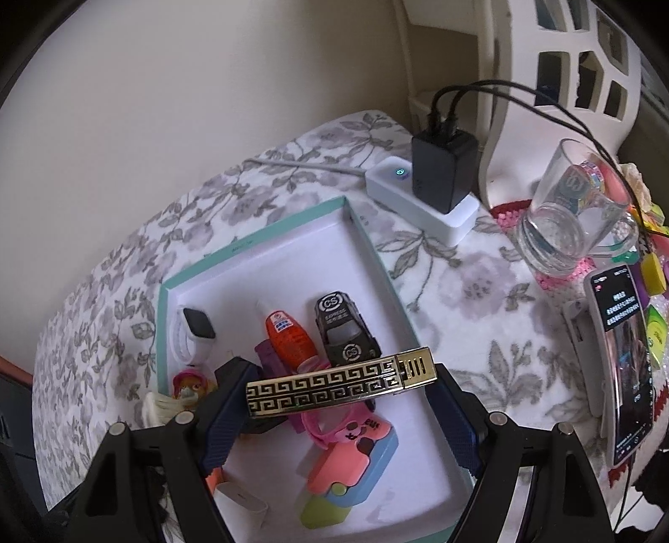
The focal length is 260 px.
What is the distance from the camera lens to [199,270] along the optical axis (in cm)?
25.4

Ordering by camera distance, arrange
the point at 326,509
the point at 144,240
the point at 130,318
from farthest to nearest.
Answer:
the point at 144,240, the point at 130,318, the point at 326,509

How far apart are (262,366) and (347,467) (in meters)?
0.103

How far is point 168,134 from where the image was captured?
32.2 cm

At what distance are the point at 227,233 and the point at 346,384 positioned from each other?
26.4 centimetres

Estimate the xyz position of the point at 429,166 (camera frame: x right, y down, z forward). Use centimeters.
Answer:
(7.1, -8.1, 17.7)

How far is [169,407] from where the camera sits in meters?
0.131

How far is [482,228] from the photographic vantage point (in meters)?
0.220

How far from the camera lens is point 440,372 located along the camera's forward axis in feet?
0.318

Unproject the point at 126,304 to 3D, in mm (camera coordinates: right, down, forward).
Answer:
(-318, 41, 300)

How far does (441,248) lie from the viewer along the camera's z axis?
0.722 ft

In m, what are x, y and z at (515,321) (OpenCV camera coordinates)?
(0.145, 0.037, 0.169)

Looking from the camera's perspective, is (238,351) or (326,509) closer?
(326,509)

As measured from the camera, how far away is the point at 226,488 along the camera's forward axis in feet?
0.437

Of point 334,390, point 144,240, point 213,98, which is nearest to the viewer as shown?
point 334,390

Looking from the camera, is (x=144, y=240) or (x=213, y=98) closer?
(x=213, y=98)

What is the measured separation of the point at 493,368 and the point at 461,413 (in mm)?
115

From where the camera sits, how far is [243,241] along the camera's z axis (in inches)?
9.76

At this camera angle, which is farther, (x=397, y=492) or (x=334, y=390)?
(x=397, y=492)

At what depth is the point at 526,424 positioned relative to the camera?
126 mm

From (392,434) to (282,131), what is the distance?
17.59 inches

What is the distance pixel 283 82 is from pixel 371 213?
0.930 ft

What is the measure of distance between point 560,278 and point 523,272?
5.3cm
